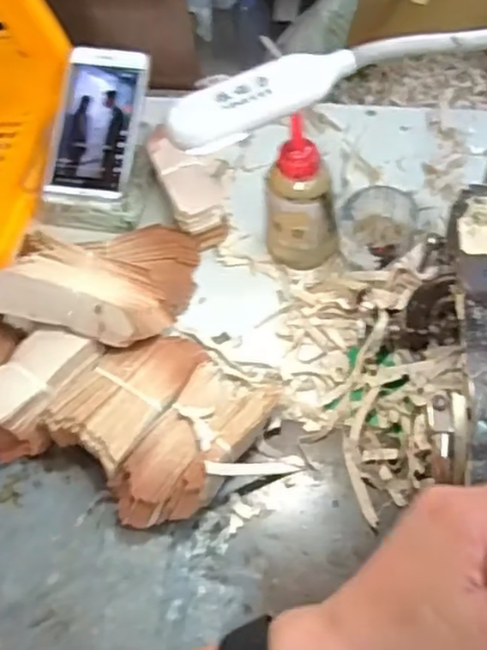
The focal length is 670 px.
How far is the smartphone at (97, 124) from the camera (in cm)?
62.9
